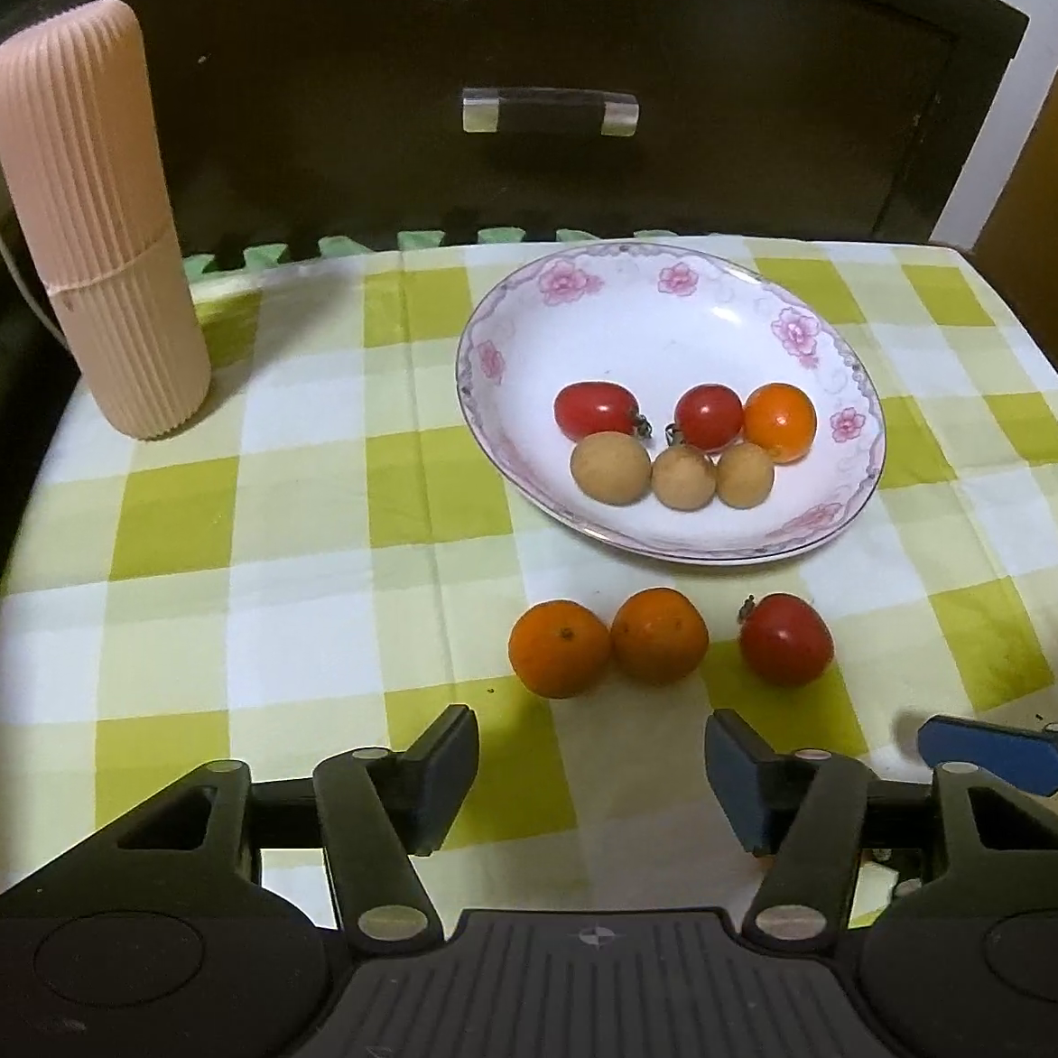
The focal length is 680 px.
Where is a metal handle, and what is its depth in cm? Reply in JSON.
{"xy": [489, 110], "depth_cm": 27.2}
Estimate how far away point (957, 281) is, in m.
0.38
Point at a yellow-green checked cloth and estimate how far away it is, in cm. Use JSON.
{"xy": [273, 587], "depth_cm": 22.6}
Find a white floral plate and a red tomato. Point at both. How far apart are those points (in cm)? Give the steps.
White floral plate: at (660, 321), depth ≈ 31.2 cm
Red tomato: at (785, 640), depth ≈ 22.3 cm
Difference across the image ≈ 14.8 cm
Depth difference = 31.2 − 22.3 = 8.9 cm
Total distance = √(difference across the image² + depth difference²) = √(14.8² + 8.9²) = 17.3 cm
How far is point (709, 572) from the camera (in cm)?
25.8
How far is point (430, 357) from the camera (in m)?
0.29
